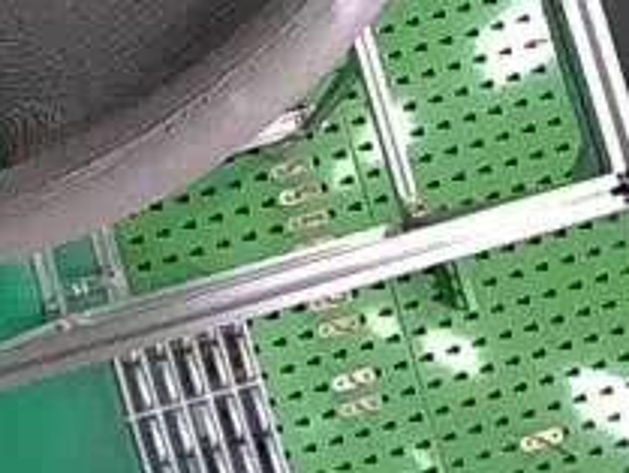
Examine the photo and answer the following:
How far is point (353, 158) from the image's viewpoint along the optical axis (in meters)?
1.228

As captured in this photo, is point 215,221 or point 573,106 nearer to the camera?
point 573,106

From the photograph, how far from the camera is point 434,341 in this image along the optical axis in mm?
1241

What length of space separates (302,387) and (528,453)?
1.417 ft

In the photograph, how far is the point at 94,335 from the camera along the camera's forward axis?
34.5cm

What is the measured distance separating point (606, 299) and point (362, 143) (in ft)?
1.753

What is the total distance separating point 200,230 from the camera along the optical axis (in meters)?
1.175

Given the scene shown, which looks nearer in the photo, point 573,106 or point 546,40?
point 573,106

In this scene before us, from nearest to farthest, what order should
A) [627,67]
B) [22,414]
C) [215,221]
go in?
[22,414], [215,221], [627,67]

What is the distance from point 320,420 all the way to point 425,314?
0.894ft

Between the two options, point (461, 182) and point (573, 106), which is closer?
point (573, 106)

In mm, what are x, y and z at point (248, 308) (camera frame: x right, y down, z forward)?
(-37, 40, 355)

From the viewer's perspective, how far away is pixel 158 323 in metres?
0.349

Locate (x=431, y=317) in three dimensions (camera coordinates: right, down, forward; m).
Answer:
(0.208, 0.149, 1.241)

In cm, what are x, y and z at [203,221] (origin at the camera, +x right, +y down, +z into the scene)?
(-20.6, -2.8, 117.6)

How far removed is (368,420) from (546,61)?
740mm

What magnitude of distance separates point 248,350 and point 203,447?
16.8 cm

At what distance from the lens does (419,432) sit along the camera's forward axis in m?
1.229

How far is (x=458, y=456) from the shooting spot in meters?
1.240

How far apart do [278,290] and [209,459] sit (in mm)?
738

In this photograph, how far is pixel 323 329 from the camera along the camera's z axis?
1.206 meters

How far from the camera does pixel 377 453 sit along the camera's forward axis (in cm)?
121.5

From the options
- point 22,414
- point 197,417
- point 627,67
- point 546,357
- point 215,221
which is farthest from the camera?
point 627,67
